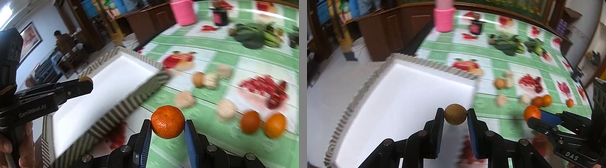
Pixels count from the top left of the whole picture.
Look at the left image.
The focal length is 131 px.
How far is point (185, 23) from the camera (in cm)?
44.0
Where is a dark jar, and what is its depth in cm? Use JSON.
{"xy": [220, 16], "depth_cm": 35.0}
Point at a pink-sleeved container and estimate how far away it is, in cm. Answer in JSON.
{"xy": [182, 6], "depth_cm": 38.9}
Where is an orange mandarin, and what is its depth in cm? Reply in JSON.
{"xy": [168, 121], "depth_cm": 11.1}
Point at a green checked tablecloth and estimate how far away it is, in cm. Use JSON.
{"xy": [260, 152], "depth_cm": 12.0}
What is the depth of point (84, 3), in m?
3.025
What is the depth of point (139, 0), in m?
1.300
